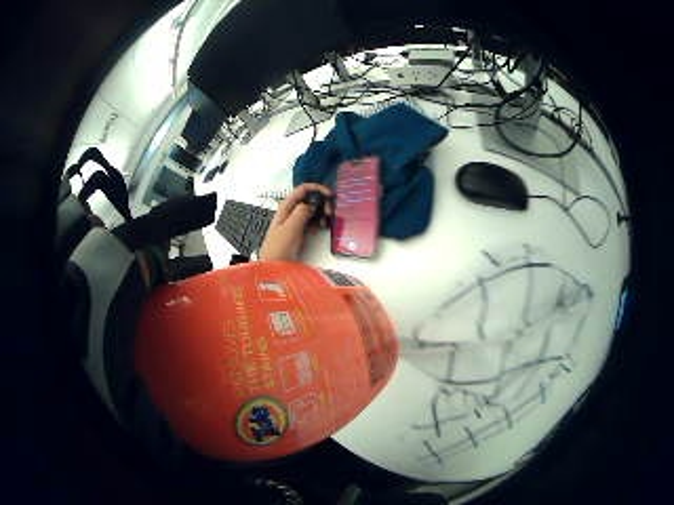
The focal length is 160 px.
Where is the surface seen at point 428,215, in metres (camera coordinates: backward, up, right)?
(-0.184, 0.035, 0.109)

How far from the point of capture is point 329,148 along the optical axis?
25.9cm

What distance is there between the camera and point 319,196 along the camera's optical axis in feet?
0.795

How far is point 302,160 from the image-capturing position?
0.894 ft

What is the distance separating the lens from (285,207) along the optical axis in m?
0.237

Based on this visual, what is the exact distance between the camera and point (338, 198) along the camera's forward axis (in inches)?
9.38

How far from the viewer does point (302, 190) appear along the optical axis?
241 millimetres

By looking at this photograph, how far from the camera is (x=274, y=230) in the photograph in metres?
0.230

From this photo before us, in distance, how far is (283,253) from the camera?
217mm

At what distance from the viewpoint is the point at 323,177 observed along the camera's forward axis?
0.886ft
